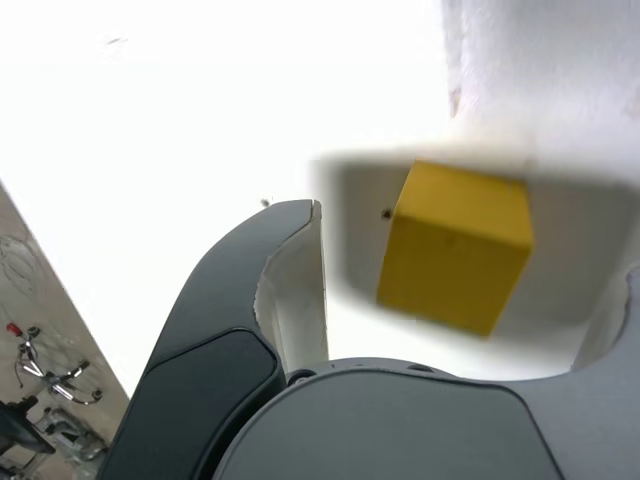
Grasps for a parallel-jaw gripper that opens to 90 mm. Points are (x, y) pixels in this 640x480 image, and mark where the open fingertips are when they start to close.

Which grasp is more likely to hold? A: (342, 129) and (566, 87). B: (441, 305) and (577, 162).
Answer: B

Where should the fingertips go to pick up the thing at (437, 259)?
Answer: [[371, 206], [541, 256]]

